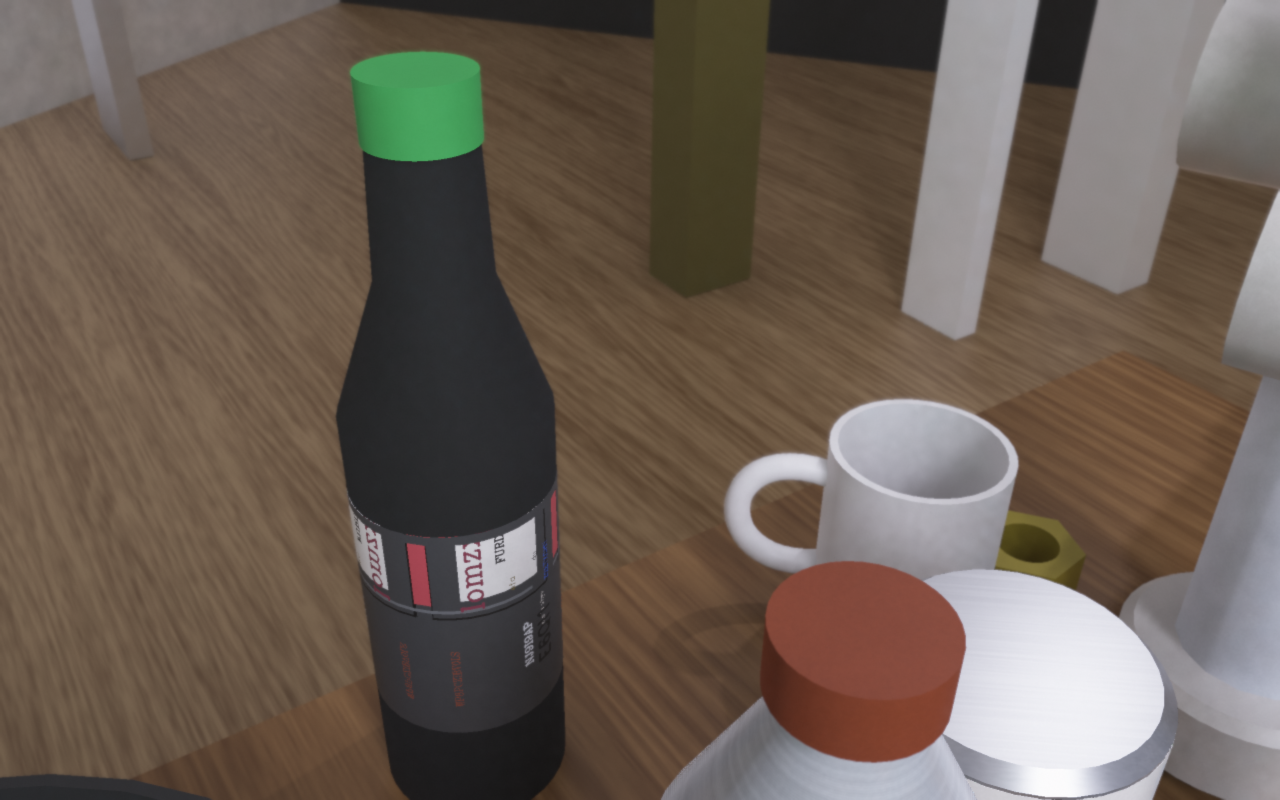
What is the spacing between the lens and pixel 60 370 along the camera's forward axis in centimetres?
177.3

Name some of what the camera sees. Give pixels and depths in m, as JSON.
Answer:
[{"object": "mug", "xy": [883, 517], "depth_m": 0.392}]

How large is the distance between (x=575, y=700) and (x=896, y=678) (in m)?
0.260

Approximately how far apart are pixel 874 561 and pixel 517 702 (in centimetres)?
13.8

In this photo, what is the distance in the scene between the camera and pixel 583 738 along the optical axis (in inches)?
15.45

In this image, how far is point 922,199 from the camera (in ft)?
6.081

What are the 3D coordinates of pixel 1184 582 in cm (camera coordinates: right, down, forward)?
(19.7, 6.6, 41.2)

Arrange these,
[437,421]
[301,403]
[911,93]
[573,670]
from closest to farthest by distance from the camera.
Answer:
[437,421] → [573,670] → [301,403] → [911,93]

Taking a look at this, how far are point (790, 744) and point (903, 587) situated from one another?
30 millimetres

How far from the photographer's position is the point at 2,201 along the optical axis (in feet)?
7.682

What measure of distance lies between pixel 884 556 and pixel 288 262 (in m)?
1.891

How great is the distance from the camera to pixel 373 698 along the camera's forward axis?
0.407 meters

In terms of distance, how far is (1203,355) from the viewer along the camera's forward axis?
1859 millimetres

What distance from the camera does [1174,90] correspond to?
1.846 m

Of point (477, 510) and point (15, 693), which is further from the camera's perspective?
point (15, 693)

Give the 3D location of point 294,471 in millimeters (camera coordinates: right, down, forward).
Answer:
(-472, 98, 1555)

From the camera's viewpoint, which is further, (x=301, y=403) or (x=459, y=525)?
(x=301, y=403)

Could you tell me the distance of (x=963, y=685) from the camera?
0.267 m
